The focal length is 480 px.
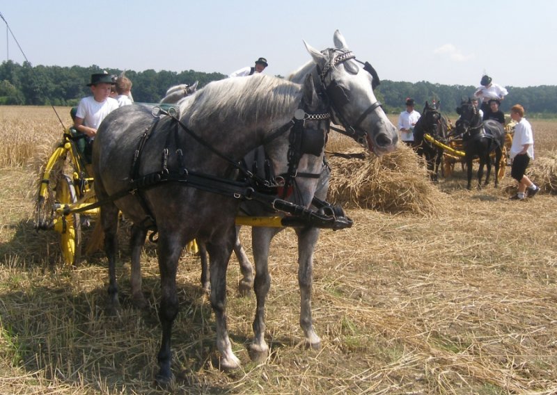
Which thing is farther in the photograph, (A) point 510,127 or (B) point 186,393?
(A) point 510,127

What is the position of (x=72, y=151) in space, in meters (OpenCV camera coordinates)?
(-2.30, -0.51, 5.38)

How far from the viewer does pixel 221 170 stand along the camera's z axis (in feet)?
10.3

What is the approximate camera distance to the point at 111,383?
3.30 meters

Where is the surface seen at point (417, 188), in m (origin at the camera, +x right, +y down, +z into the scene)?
(2.58, -0.16, 8.98)

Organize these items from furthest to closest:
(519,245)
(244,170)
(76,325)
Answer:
(519,245) > (76,325) > (244,170)

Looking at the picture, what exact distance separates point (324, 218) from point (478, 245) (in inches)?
168

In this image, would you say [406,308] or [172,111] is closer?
[172,111]

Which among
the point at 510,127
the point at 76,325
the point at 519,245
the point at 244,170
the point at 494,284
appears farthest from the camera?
the point at 510,127

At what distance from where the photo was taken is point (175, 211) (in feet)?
10.2

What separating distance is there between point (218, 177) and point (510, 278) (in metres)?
4.02

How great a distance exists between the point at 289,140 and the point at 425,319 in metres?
2.33

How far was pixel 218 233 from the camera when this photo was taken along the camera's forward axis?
10.8 ft

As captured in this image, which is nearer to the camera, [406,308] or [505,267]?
[406,308]

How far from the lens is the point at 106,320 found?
4254 mm

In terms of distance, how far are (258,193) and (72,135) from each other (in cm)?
318

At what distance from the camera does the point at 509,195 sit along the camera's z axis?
11062 millimetres

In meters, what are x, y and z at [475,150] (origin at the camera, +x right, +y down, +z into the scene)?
(4.97, -1.18, 12.17)

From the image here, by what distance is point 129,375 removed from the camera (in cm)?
342

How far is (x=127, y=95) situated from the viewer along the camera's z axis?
6.85 m

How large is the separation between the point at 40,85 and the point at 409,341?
447 centimetres

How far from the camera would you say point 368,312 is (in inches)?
175

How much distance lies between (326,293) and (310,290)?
0.99 meters
